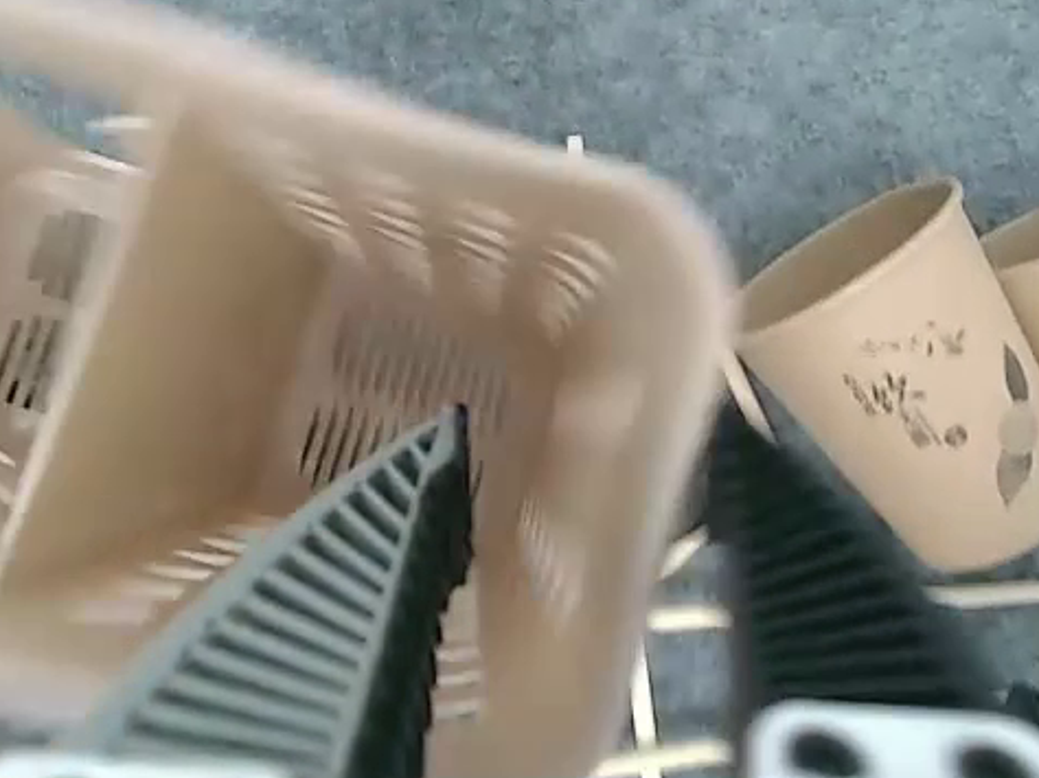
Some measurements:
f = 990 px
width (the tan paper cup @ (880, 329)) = 0.055 m.
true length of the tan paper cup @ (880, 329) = 0.107 m.
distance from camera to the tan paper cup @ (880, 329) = 0.226 m.
